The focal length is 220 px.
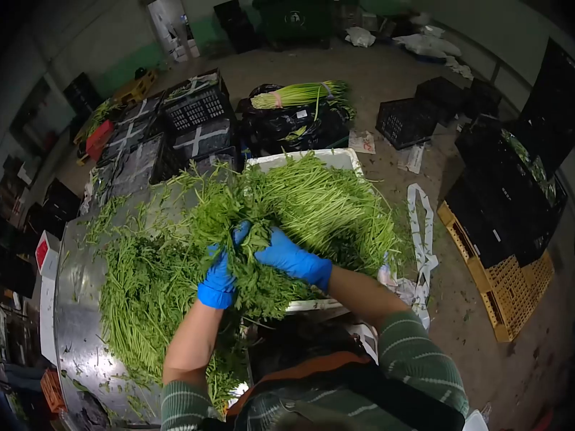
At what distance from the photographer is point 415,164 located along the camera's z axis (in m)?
1.59

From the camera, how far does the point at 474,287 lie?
3.626ft

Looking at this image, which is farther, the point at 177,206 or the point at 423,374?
the point at 177,206

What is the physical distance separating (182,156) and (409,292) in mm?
1709

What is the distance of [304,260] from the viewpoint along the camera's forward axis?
354 millimetres

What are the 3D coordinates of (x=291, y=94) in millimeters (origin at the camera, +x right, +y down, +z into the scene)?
(21, -750, 1217)

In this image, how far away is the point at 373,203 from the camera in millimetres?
655

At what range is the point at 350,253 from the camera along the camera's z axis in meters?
0.60

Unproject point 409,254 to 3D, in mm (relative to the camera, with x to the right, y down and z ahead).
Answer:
(814, 257, 1293)

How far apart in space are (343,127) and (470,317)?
62.91 inches

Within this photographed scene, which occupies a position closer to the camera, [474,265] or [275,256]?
[275,256]

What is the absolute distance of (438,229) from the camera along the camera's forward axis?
4.413 feet

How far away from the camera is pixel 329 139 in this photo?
1.33 m

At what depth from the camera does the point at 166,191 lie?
0.73 meters

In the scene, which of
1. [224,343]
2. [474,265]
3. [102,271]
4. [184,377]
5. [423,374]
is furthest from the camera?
[474,265]

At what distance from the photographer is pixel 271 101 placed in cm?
119.7

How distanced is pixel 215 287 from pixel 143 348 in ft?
1.27

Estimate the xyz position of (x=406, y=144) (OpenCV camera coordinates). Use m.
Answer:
(1.052, -0.639, 1.683)

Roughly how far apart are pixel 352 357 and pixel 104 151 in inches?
72.22

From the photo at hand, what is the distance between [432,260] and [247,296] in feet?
4.42

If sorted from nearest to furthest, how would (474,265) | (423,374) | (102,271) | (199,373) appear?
(423,374), (199,373), (102,271), (474,265)

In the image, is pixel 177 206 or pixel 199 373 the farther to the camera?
pixel 177 206

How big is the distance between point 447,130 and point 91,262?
300.5 cm
